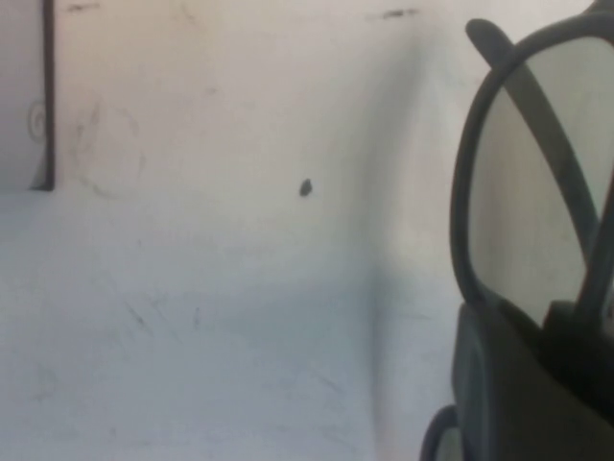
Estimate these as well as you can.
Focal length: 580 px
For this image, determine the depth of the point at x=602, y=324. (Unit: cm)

10.4 centimetres.

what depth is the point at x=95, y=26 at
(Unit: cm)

15.3 centimetres.

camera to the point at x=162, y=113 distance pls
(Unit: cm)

15.6 centimetres.

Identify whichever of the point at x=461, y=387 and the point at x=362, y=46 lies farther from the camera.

The point at x=362, y=46.

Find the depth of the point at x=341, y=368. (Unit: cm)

16.5 centimetres.

